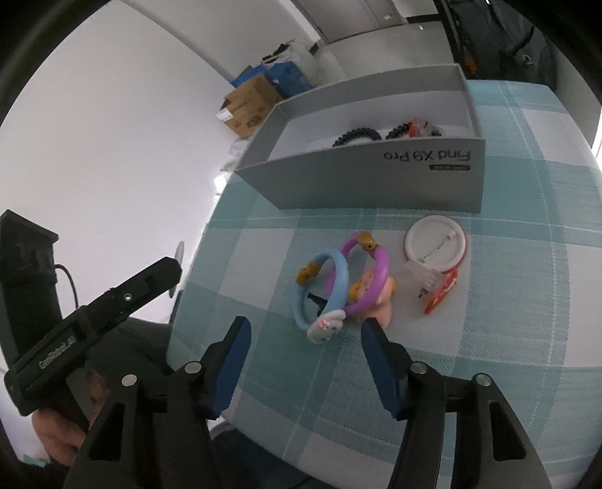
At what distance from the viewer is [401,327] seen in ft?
0.410

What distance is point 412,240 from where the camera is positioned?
139 mm

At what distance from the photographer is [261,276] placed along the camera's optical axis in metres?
0.204

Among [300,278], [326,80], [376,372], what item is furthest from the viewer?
[326,80]

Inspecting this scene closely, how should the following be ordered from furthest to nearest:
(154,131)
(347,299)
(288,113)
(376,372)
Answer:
(154,131)
(288,113)
(347,299)
(376,372)

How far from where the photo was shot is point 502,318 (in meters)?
0.092

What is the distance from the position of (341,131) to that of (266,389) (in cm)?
24.9

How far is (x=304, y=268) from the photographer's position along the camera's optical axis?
0.548 ft

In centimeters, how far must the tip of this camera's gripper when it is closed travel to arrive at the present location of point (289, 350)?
4.4

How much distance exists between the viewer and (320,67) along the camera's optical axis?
117.5 centimetres

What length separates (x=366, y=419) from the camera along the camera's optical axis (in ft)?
0.367

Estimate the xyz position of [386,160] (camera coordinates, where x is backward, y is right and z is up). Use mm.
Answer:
(-115, 44, 56)

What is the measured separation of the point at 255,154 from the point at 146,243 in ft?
2.935

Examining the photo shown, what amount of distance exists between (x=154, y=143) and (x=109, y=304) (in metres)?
1.031

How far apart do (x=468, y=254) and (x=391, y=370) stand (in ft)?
0.300

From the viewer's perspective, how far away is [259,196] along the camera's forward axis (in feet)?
0.832

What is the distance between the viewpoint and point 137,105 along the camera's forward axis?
2.075 feet

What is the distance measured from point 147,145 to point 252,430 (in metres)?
1.085

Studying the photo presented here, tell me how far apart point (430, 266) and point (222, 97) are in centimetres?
132.7

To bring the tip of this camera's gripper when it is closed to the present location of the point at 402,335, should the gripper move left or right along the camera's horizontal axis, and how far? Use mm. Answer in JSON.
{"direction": "right", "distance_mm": 54}

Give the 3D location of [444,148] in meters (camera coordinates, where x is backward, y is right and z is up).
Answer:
(-0.089, 0.067, 0.055)

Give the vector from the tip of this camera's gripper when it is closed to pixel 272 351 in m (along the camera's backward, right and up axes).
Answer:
(-0.038, -0.028, -0.032)

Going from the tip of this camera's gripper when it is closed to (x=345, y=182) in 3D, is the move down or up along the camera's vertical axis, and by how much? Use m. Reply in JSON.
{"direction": "up", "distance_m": 0.090}

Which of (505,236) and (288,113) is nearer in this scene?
(505,236)

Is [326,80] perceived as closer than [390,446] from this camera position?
No

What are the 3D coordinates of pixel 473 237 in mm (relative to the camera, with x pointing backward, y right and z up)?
(-118, 104, 15)

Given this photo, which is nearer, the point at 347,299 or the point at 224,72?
the point at 347,299
